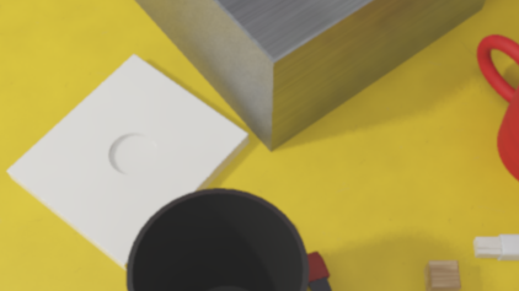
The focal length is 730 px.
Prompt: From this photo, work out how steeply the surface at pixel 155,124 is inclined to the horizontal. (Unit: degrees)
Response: 0

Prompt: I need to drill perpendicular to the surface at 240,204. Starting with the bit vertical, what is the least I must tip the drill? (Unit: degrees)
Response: 83

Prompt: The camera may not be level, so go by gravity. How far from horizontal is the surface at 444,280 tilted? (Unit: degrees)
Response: 2

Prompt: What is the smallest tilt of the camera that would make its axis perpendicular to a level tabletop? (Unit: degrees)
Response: 30

